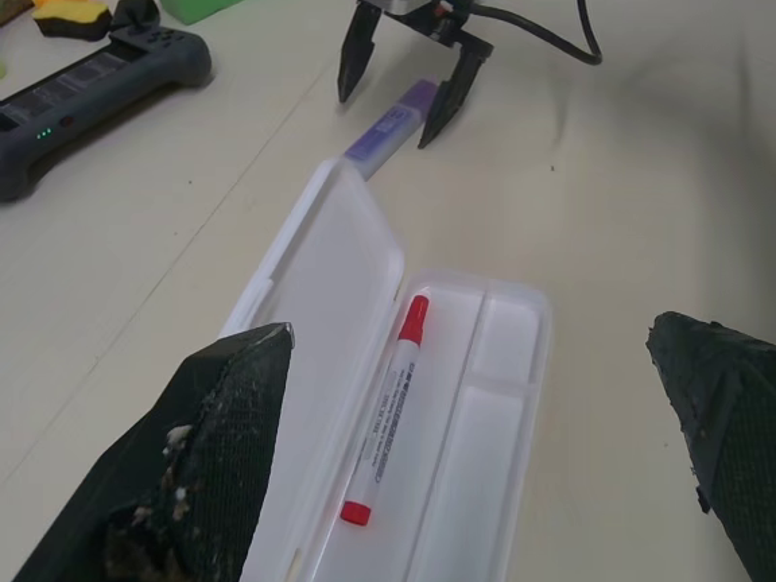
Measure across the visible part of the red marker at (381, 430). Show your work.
Physical size ≈ 12.4 cm
Opposite edges: (352, 523), (425, 297)
Apparent size = √((425 - 352)² + (523 - 297)²) = 237 px
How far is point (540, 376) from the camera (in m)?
0.28
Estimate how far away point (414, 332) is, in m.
0.29
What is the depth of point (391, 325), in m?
0.29
